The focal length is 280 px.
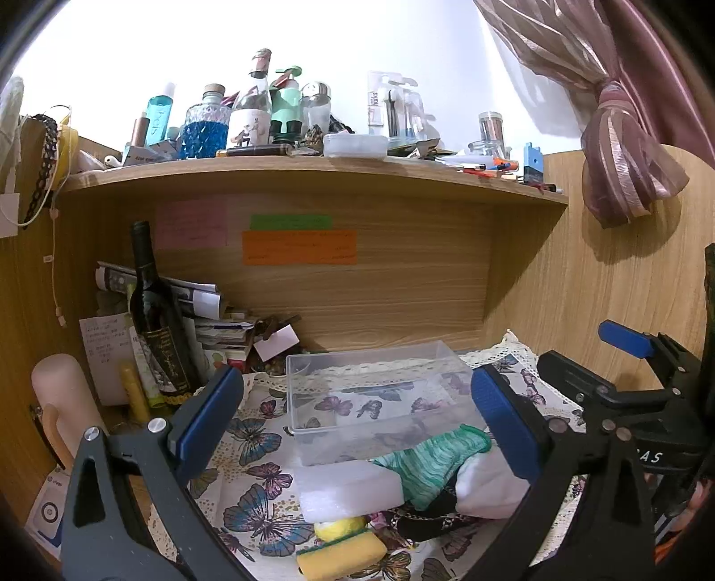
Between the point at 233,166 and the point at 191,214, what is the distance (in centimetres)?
25.0

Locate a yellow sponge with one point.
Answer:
[342,557]

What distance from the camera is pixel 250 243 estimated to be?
455mm

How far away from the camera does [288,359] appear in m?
0.385

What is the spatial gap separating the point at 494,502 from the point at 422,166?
0.346 m

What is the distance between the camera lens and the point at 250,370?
1.352 ft

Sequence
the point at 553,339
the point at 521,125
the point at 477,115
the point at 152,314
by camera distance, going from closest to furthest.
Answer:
the point at 152,314 < the point at 553,339 < the point at 521,125 < the point at 477,115

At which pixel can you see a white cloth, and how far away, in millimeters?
[487, 487], 173 millimeters

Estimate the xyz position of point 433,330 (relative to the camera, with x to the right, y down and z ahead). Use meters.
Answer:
(0.171, 0.092, 0.591)

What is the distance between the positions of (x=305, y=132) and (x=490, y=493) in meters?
0.471

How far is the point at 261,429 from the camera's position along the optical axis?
32.5 cm

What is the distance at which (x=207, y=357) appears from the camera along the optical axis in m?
0.360

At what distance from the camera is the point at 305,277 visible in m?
0.496

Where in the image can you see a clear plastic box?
(380, 393)

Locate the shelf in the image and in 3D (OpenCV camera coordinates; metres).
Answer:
(313, 172), at (-0.046, -0.122, 0.267)

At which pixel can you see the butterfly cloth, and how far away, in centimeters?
[255,496], 21.4 centimeters

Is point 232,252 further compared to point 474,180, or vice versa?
point 232,252

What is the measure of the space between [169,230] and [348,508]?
498 mm

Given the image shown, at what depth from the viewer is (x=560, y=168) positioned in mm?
350

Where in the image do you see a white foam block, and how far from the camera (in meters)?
[349, 490], 0.162 meters

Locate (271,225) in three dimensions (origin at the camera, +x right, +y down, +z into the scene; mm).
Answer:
(-151, -113, 457)

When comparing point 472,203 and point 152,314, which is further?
point 472,203

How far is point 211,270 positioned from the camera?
44.6 cm
